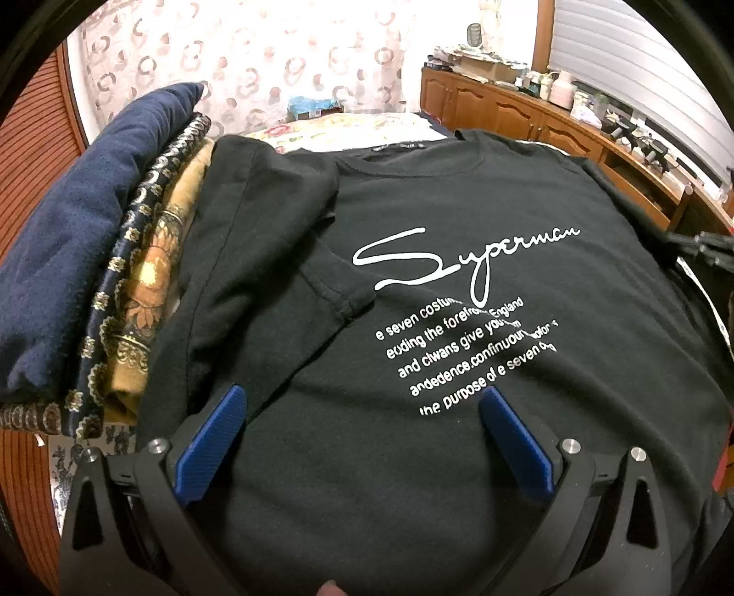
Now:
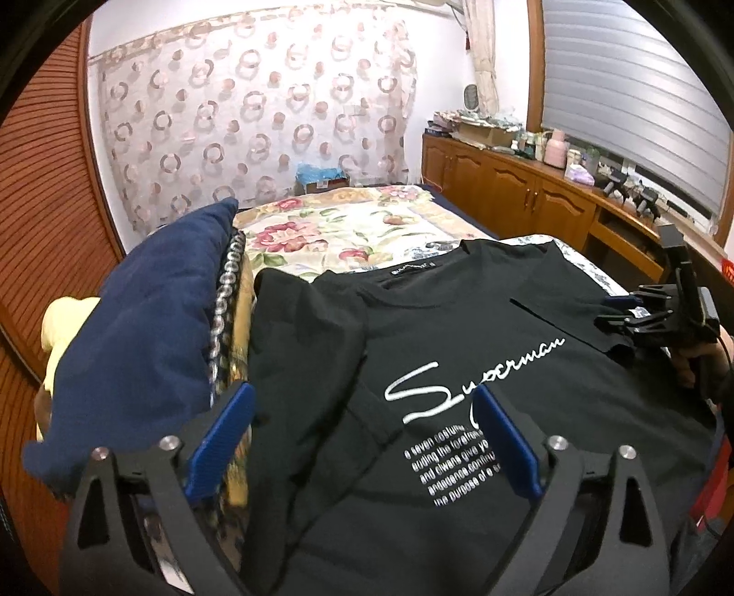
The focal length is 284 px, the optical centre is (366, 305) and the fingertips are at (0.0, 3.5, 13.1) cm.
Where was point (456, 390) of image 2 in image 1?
[450, 260]
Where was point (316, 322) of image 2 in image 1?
[270, 173]
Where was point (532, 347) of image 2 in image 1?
[544, 230]
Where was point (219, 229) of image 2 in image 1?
[174, 100]
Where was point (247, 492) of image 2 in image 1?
[146, 379]
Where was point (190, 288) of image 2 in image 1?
[125, 138]
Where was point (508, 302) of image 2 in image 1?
[513, 184]
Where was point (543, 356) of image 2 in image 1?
[557, 241]
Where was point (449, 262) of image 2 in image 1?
[441, 144]
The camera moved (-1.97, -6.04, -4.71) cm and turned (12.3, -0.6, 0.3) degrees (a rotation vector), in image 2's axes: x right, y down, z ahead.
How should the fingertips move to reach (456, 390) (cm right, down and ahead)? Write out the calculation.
Same point in image 1: (450, 260)
Lens distortion: too large to triangulate
Depth ~ 21.2 cm
Right of the camera ~ 7.2 cm
Down from the camera ~ 6.8 cm
Offset = (right, down, depth) - fingertips = (7.2, 6.8, 21.2) - (0.0, 3.5, 13.1) = (7.2, 3.3, 8.1) cm
Would closing now pinch that exact spot? no
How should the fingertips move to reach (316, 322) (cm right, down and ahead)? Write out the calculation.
Same point in image 1: (270, 173)
Lens distortion: too large to triangulate
Depth ~ 23.0 cm
Right of the camera = (x - centre x) * depth / focal length = (316 - 366) * 23.0 / 284 = -4.0 cm
Down from the camera = (y - centre y) * depth / focal length = (322 - 305) * 23.0 / 284 = 1.4 cm
Offset = (right, down, depth) - fingertips = (-4.0, 1.4, 23.0) - (0.0, 3.5, 13.1) = (-4.0, -2.1, 9.9) cm
Would closing now pinch that exact spot? no
